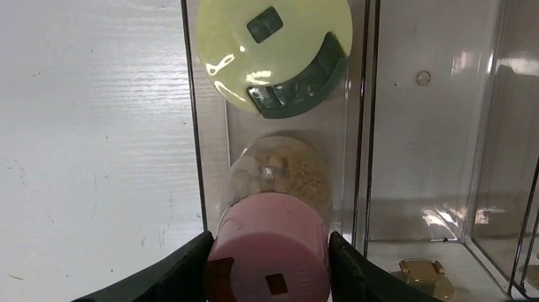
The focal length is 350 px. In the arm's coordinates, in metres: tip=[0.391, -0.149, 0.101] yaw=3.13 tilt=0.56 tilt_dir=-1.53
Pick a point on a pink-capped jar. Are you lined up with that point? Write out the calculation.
Pink-capped jar: at (266, 271)
Going straight down, the gripper lands at: (269, 236)
Error right in the image ~ 0.001 m
Error up in the image ~ 0.001 m
Image right, in the arm's axes = (cos(yaw), sin(yaw)) = (cos(3.13), sin(3.13)) = (-1.000, 0.012)
Image up, in the arm's axes = (-sin(yaw), cos(yaw)) = (-0.012, -1.000)
Move = error right * image right + error up * image up = 0.001 * (-1.000, 0.012) + 0.001 * (-0.012, -1.000) = (-0.001, -0.001) m
Goal = tip + move = (0.391, -0.149) + (-0.001, -0.001) = (0.390, -0.150) m
Distance to move = sqrt((-0.001)**2 + (-0.001)**2) = 0.001 m
Lined up (within 0.02 m)? 0.001 < 0.02, so yes
